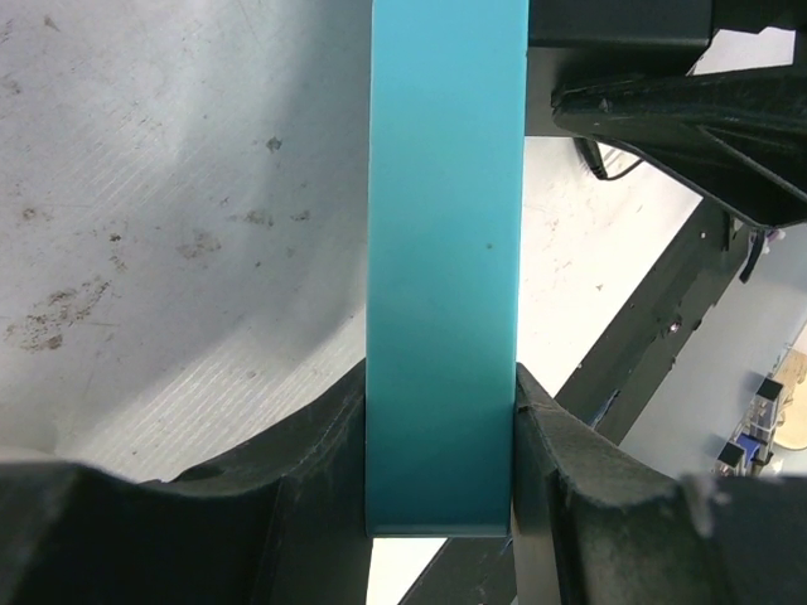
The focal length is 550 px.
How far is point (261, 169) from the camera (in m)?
0.15
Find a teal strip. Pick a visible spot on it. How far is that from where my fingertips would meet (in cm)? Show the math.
Where the fingertips would meet: pixel (446, 371), depth ≈ 14.9 cm
Teal strip: pixel (447, 44), depth ≈ 10.6 cm
Forward = object depth − fingertip depth = 10.6 − 14.9 = -4.3 cm
Right of the fingertips ≈ 0.2 cm
Down from the fingertips ≈ -6.9 cm
Straight-line distance = √(forward² + right² + down²) = √((-4.3)² + 0.2² + (-6.9)²) = 8.1 cm
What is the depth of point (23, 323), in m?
0.12
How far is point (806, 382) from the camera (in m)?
2.20
